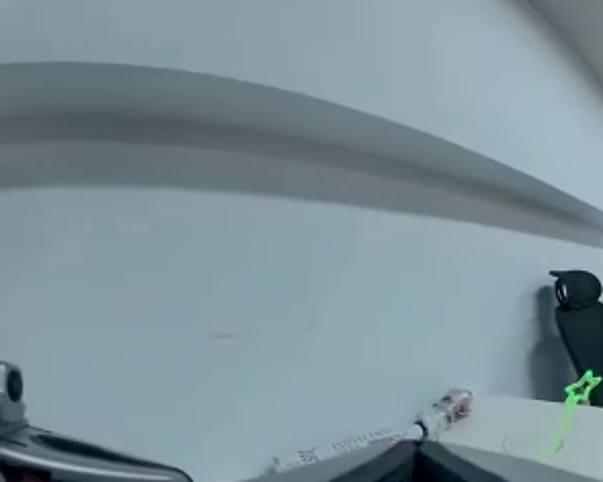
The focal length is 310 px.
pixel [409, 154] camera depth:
826 mm
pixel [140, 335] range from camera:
562 mm
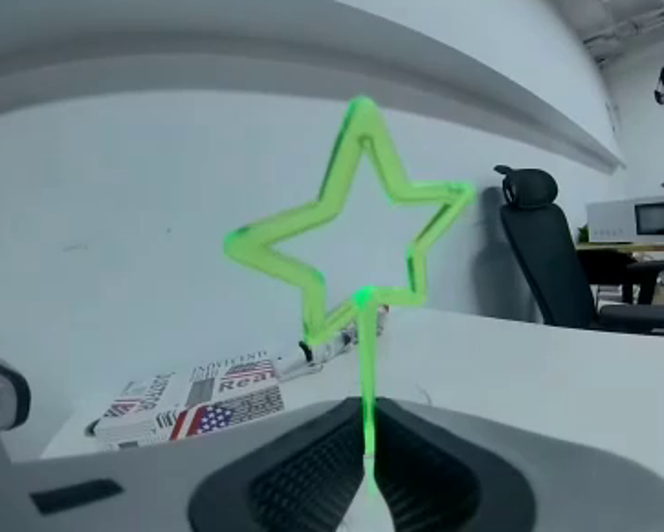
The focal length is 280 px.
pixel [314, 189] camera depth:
611 mm
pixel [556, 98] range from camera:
1026 mm
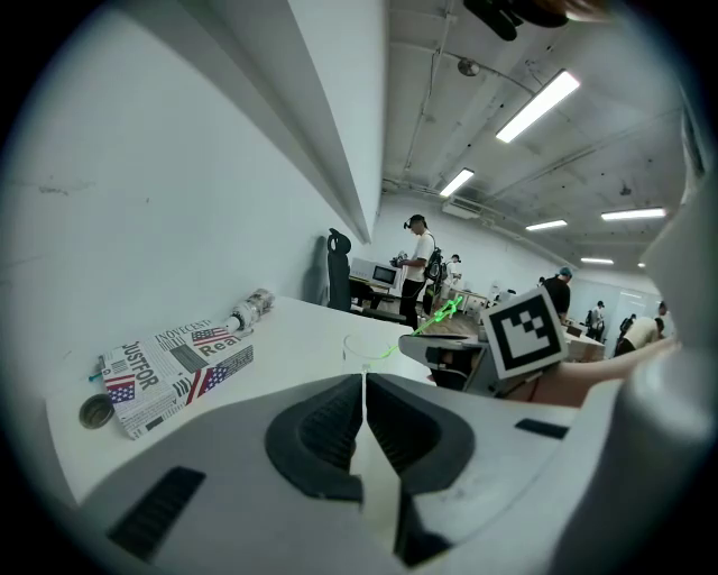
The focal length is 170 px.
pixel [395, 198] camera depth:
4458 mm
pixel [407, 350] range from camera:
216 mm
